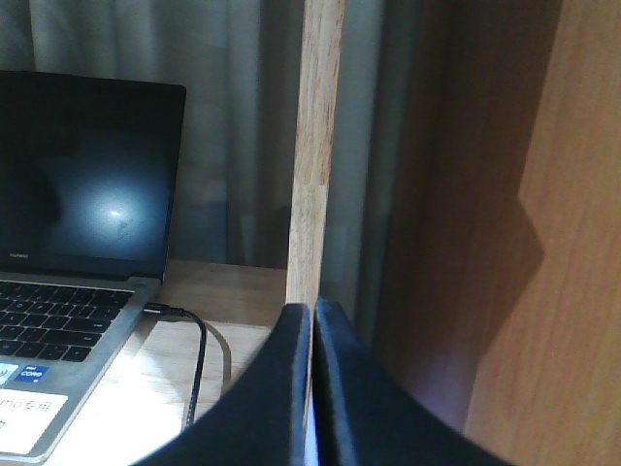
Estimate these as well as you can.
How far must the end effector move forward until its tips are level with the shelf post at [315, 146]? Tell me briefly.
The gripper's remaining advance to be level with the shelf post at [315, 146] is 12.7 cm.
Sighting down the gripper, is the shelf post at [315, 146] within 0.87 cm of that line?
no
